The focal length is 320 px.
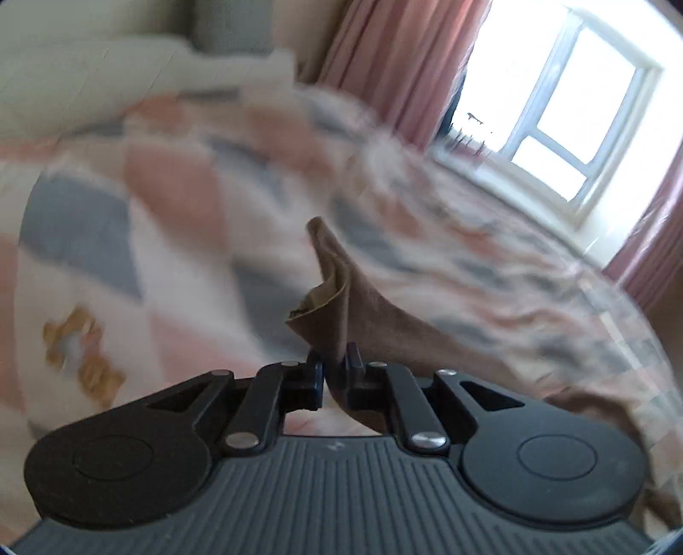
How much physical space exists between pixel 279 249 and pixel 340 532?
1.316ft

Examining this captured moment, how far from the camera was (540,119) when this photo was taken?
196.3 centimetres

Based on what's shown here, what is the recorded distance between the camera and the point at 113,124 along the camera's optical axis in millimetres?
420

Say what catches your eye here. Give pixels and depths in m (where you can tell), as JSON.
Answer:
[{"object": "bright window", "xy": [568, 98]}, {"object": "pale pillow", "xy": [86, 81]}, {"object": "quilt", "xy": [150, 205], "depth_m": 0.328}, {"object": "brown sweater", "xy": [342, 299]}]

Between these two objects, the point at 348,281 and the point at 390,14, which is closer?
the point at 348,281

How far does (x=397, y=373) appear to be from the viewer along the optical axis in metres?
0.095

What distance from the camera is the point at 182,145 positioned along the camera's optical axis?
42.5 centimetres

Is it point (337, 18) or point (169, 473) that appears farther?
point (337, 18)

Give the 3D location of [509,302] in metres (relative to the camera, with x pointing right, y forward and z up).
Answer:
(0.391, 0.655, -0.065)

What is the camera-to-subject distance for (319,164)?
1.801 ft

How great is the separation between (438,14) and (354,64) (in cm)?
56.2

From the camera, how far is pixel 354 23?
134.6 centimetres

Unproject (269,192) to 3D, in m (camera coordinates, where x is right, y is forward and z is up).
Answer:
(-0.105, 0.472, 0.123)

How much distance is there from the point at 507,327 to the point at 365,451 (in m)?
0.625

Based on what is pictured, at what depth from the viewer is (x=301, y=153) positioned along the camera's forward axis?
541 mm

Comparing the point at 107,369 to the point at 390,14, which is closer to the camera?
the point at 107,369

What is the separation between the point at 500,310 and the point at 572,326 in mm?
301

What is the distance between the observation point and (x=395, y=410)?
7.4cm
